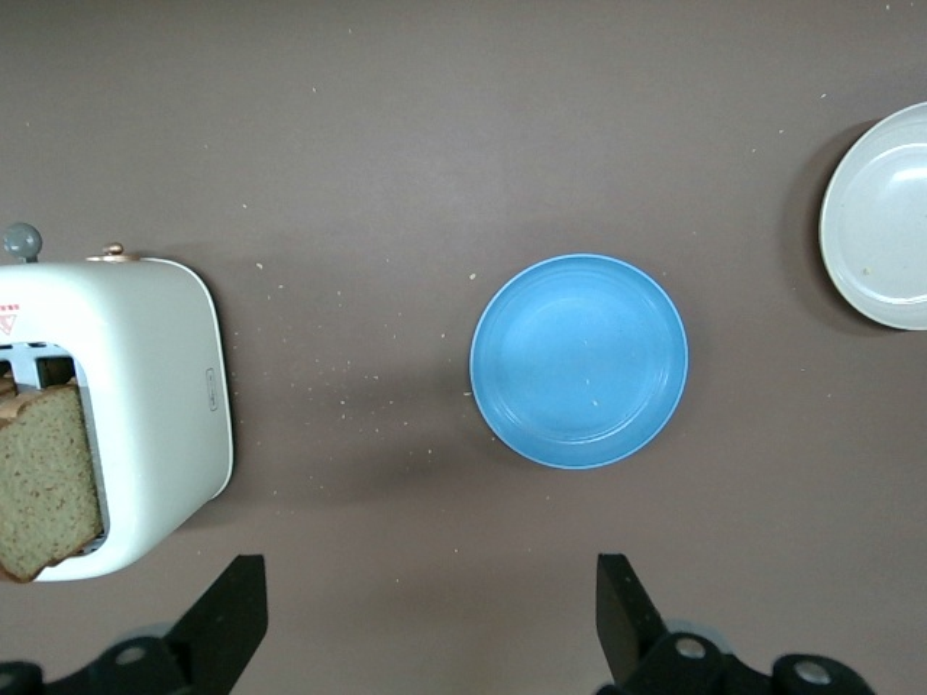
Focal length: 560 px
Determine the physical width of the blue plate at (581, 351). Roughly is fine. Around 0.20 metres across.
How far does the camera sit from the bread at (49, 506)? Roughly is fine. Approximately 0.35 metres.
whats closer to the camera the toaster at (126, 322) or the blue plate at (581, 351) The toaster is closer to the camera.
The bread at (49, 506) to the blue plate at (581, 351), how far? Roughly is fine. Roughly 0.42 metres.
